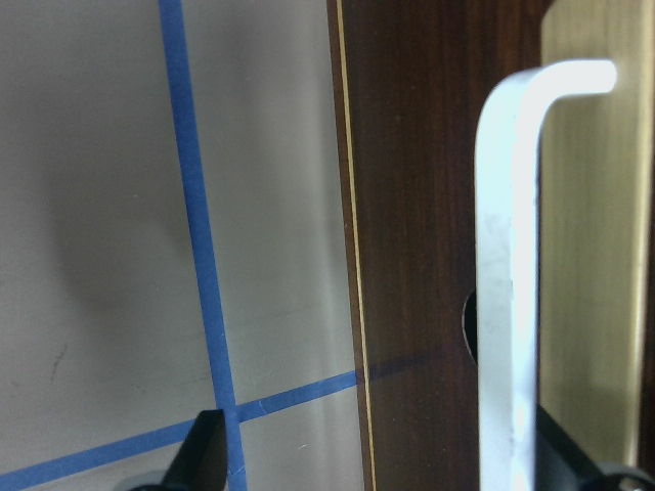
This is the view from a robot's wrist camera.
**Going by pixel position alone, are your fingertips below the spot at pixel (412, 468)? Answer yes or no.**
No.

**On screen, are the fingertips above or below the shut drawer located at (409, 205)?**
Below.

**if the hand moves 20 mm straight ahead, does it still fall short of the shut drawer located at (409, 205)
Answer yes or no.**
Yes.

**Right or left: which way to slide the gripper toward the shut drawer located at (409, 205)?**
Right.

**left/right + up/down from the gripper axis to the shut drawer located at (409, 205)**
Right by 22 mm, then up by 70 mm.

